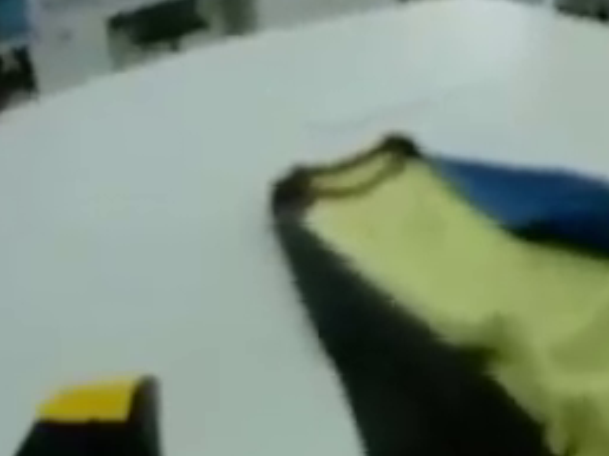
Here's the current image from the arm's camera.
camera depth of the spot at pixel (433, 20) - 1072 millimeters
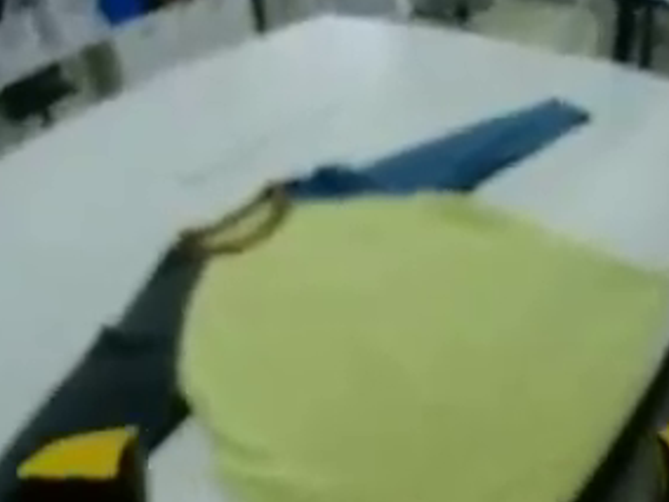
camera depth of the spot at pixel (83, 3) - 2082 millimeters
